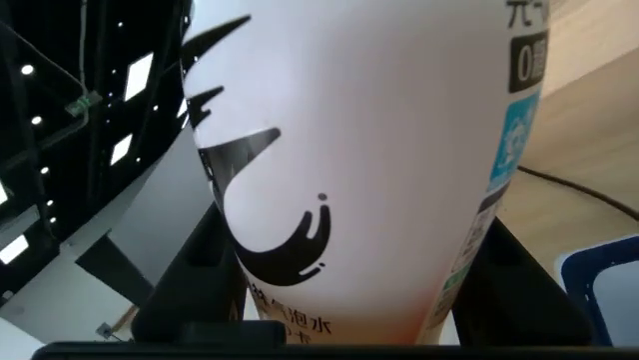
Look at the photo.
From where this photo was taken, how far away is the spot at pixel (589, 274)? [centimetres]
17.2

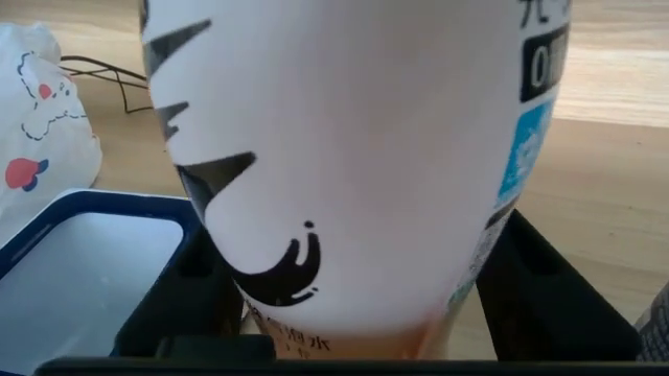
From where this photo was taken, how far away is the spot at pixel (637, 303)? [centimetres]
18.6

